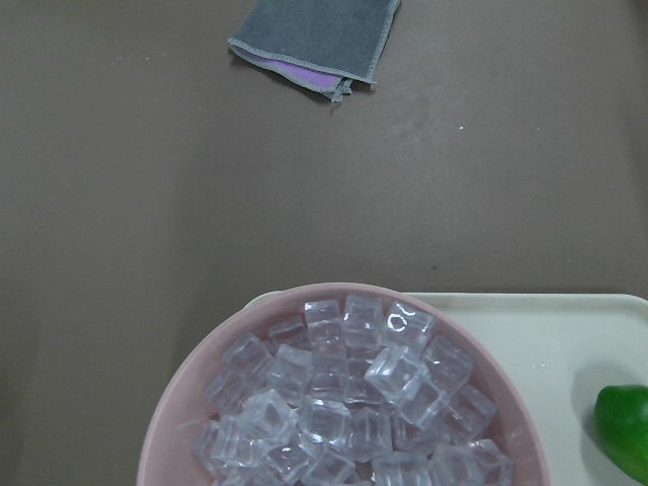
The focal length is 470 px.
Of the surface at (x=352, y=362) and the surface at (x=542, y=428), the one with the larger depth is the surface at (x=542, y=428).
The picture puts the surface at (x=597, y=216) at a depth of 362 mm.
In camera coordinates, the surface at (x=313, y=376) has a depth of 262 mm.
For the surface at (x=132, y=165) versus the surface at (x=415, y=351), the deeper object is the surface at (x=132, y=165).
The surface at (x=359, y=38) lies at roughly 417 mm from the camera.
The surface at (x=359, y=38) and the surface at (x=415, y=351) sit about 294 mm from each other.
